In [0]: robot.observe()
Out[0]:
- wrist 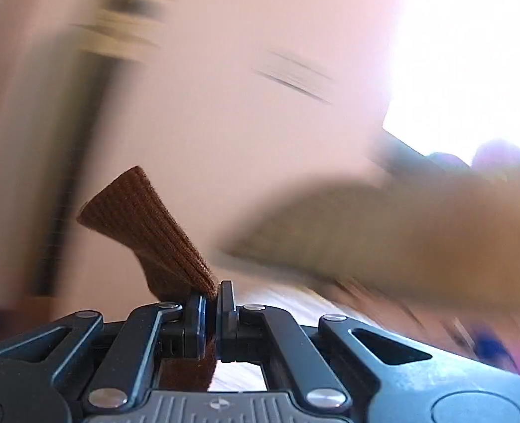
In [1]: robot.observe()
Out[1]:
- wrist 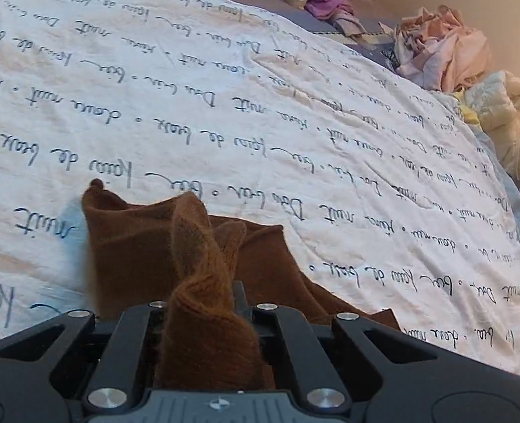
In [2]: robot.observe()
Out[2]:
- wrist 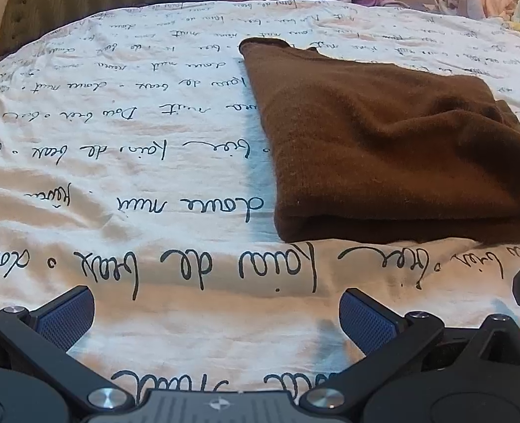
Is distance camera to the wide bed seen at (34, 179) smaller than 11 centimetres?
nope
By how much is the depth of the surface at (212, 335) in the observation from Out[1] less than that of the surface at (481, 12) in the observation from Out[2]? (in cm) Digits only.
66.7
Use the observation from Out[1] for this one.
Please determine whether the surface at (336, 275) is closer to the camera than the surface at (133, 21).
yep
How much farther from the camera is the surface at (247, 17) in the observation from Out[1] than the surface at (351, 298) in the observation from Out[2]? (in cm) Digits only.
38.0
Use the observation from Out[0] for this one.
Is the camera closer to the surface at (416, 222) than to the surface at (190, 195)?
nope
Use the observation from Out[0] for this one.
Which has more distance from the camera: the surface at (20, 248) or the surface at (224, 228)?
surface at (224, 228)
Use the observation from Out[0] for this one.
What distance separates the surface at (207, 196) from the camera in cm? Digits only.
100.4
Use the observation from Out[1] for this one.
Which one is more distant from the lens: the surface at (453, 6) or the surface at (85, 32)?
surface at (453, 6)
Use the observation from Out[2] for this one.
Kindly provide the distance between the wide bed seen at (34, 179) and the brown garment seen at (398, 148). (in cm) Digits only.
24.2
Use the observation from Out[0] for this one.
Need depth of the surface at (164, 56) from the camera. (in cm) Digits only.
85.4
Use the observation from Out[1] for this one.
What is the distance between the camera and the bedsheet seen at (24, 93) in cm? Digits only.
27.8
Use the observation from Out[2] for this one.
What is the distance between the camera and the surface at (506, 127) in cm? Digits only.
19.3
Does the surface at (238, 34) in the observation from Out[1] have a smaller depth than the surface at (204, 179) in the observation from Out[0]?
yep
